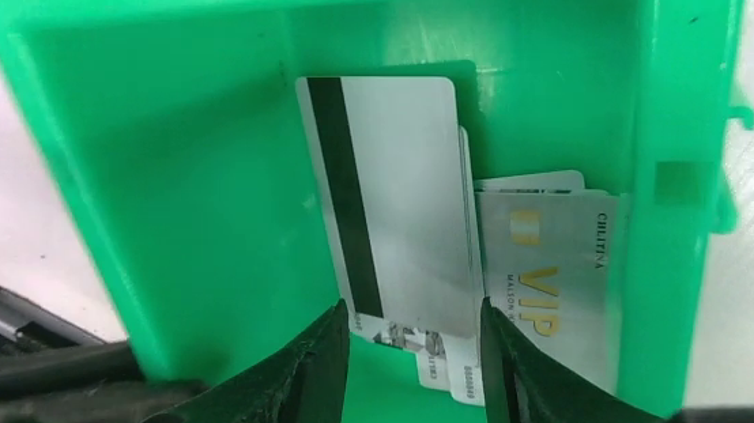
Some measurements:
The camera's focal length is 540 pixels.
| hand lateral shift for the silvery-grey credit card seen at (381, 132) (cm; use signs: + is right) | -0.9 |
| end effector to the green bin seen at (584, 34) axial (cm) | 4.4 |
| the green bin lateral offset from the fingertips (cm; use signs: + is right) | 4.4 |
